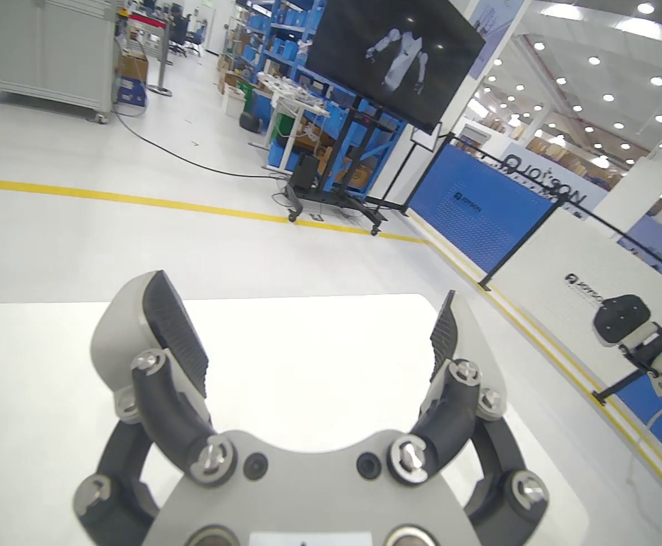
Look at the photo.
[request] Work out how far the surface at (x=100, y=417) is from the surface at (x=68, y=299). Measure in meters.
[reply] 1.101m
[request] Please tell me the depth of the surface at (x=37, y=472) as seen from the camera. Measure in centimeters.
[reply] 20.5cm
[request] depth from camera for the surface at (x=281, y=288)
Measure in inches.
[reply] 63.0in
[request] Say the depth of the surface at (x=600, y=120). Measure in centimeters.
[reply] 491.1cm
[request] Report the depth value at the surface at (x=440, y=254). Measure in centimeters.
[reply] 325.6cm
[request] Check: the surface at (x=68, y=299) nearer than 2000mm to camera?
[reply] Yes
